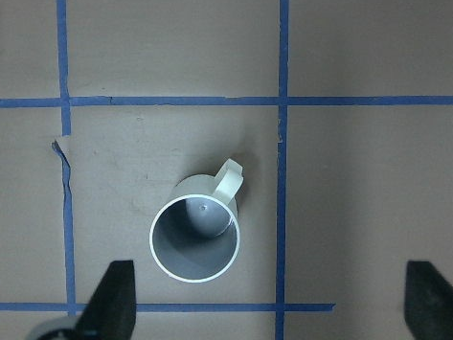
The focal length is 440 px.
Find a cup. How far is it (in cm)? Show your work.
Pixel: (194, 235)
Edge pixels: (192, 282), (197, 176)
Apparent span = sqrt((197 - 192)^2 + (282 - 176)^2) = 106 px
True span ≈ 11.2 cm
Depth = focal length * true span / apparent span = 440 * 11.2 / 106 = 46.5 cm
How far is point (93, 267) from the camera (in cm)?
50.9
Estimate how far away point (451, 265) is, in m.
0.507
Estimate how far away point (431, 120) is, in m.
0.491
